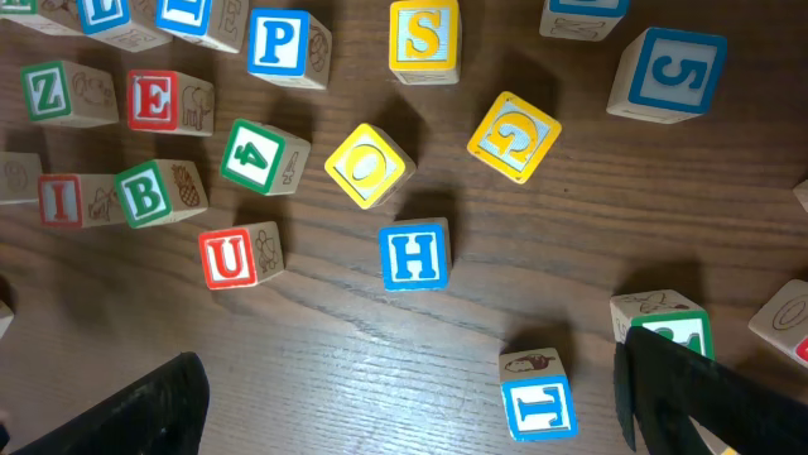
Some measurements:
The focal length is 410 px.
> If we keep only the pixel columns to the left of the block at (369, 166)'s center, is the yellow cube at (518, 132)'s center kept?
no
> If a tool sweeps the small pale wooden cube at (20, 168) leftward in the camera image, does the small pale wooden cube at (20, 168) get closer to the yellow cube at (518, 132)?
no
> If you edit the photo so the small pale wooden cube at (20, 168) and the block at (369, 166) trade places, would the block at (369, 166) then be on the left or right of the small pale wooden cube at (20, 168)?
left
